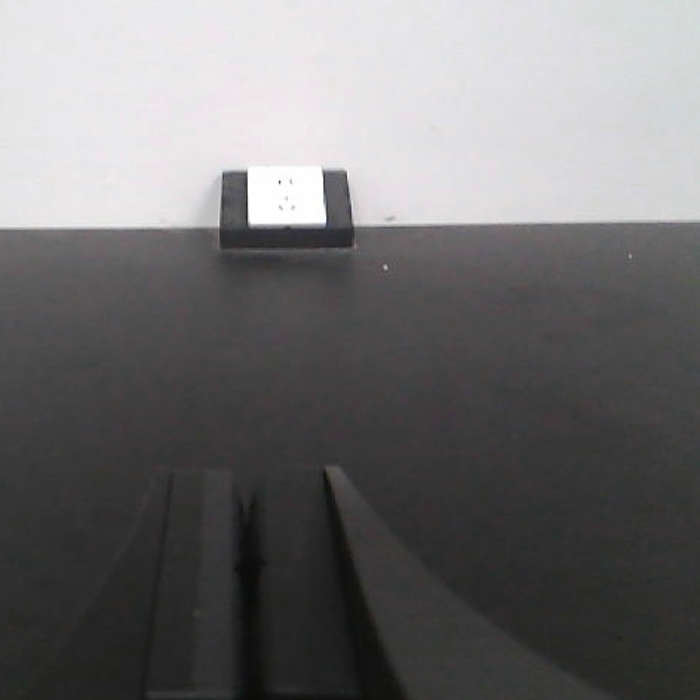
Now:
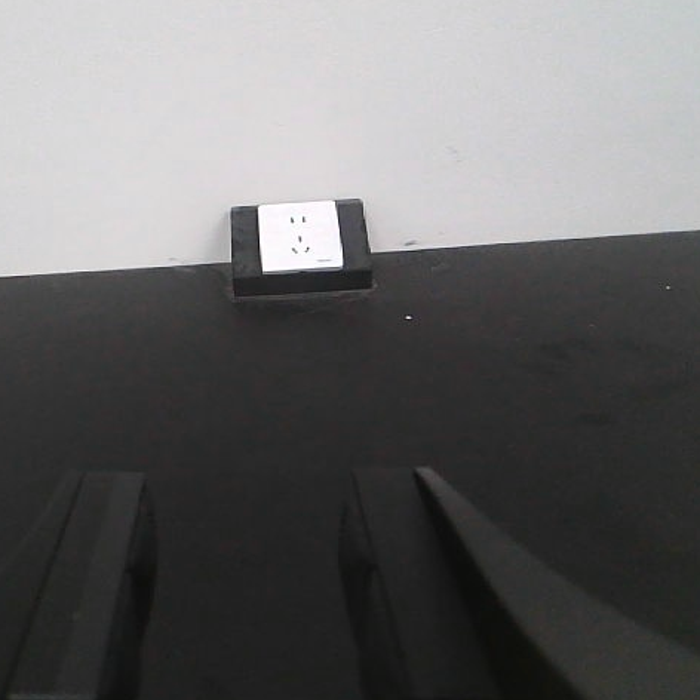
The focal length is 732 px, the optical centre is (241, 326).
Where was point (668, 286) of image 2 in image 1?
[630, 256]
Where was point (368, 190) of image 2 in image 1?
[351, 162]
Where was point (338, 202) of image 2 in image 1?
[324, 170]
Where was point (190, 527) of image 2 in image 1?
[165, 396]
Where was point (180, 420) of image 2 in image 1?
[161, 326]
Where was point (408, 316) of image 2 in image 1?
[385, 266]
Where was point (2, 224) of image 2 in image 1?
[2, 174]
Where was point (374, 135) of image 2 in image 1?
[360, 109]
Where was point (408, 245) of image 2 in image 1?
[388, 220]
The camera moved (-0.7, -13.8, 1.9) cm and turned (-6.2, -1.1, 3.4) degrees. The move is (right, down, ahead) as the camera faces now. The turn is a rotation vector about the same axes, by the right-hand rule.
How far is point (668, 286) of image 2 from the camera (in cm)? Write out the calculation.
In image 1: (630, 256)
Lens distortion: small
Without the rotation = (630, 256) rotated by (6.2, 1.1, -3.4) degrees = (648, 150)
Disparity in y = 150 − 286 = -136 px
Pixels from centre = 150 − 326 = -176 px
Depth = (focal length × move down − pixels from centre × move ahead) / disparity = (732 × (-13.8) − (-176) × 1.9) / (-136) = (-10101.6 − (-334.4)) / (-136) = -9767.2 / (-136) = 71.8 cm
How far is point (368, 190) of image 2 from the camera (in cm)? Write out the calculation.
In image 1: (351, 162)
Lens distortion: small
Without the rotation = (351, 162) rotated by (6.2, 1.1, -3.4) degrees = (356, 69)
Disparity in y = 69 − 190 = -121 px
Pixels from centre = 69 − 326 = -257 px
Depth = (focal length × move down − pixels from centre × move ahead) / disparity = (732 × (-13.8) − (-257) × 1.9) / (-121) = (-10101.6 − (-488.3)) / (-121) = -9613.3 / (-121) = 79.4 cm
